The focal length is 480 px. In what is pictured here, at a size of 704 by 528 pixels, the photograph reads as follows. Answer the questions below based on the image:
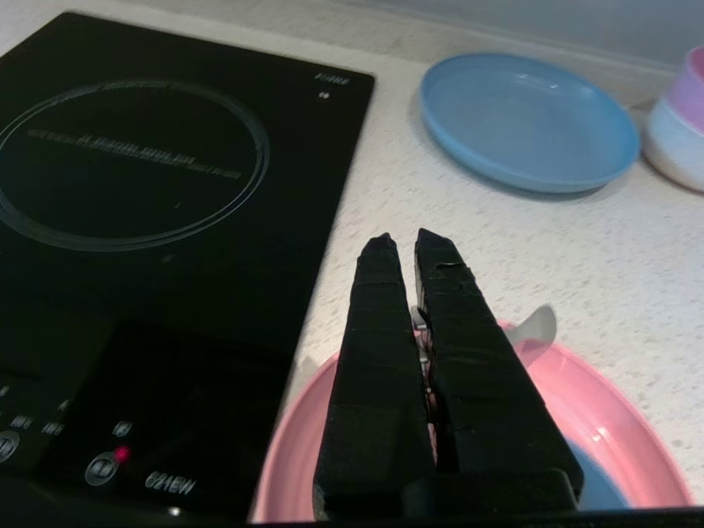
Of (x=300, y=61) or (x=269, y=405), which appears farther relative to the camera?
(x=300, y=61)

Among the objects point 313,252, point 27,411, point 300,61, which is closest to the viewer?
point 27,411

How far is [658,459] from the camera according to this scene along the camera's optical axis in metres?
0.228

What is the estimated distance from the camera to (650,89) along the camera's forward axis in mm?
494

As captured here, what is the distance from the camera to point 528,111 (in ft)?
1.493

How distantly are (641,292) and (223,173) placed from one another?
31.4 cm

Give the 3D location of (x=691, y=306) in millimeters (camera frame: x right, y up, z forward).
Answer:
(241, -30, 328)

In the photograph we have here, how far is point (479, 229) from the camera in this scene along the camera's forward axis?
354 mm

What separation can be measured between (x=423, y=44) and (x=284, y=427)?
0.433 meters

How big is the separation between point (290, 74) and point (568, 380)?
359 mm

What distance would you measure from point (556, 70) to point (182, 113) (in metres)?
0.367

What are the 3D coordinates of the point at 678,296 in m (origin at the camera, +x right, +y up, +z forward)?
(0.236, -0.024, 0.334)

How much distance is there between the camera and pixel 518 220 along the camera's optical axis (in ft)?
1.202

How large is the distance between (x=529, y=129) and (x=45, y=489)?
17.20 inches

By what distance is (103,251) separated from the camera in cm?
29.5

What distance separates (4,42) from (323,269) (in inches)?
14.76

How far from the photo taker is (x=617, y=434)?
0.242m

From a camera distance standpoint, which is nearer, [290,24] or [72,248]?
[72,248]

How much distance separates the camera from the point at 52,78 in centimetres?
40.7

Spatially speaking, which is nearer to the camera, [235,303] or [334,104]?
[235,303]

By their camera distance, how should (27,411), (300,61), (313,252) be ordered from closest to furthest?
(27,411), (313,252), (300,61)

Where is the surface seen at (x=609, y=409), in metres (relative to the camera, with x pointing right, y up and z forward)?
(0.137, -0.077, 0.247)

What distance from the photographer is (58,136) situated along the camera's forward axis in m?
0.361
